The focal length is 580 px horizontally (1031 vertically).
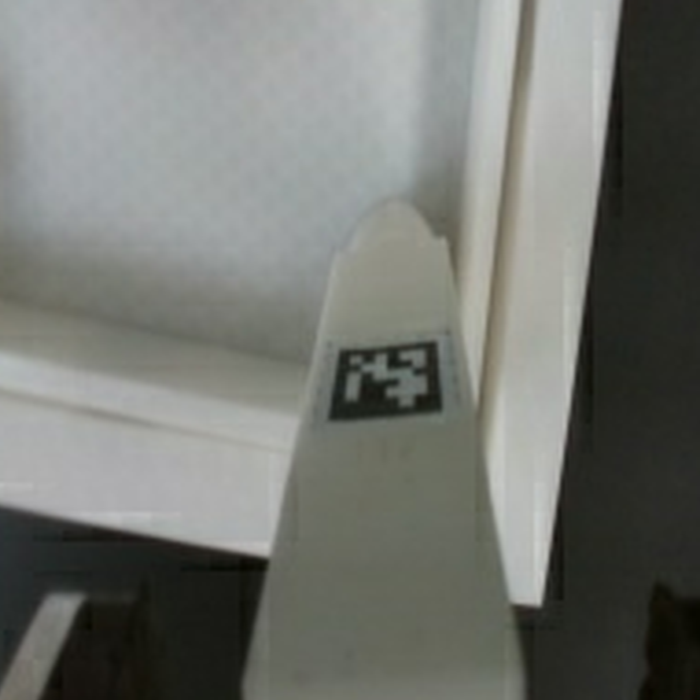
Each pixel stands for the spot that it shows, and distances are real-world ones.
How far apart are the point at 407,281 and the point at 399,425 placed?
0.142 ft

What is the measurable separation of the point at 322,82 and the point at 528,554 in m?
0.103

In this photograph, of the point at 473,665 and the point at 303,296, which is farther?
the point at 303,296

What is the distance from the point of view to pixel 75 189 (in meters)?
0.190

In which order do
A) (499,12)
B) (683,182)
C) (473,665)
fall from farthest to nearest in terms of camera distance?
(683,182) > (499,12) > (473,665)

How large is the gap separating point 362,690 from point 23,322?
0.573 feet

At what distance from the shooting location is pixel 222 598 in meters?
0.216

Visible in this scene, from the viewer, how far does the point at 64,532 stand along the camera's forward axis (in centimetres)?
21.3

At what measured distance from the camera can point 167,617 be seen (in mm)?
218

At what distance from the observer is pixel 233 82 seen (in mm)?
182

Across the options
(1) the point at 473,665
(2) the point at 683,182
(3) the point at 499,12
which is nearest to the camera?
(1) the point at 473,665

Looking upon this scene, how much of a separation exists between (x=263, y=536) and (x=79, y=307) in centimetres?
7.7

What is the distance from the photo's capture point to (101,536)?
213 mm

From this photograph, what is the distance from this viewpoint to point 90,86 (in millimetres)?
184

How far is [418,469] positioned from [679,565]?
16.4 cm

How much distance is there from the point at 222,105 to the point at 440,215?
2.82 inches

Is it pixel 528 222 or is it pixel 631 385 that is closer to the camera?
pixel 528 222

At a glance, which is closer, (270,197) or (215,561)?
(270,197)

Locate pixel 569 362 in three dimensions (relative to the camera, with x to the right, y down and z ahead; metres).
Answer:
(0.062, 0.002, 0.165)

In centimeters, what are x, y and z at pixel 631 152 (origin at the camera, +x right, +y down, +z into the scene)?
(8.8, -3.5, 18.0)

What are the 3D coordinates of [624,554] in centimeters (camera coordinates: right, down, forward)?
(9.7, 4.1, 20.5)

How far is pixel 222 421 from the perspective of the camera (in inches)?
6.95

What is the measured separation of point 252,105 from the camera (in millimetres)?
183
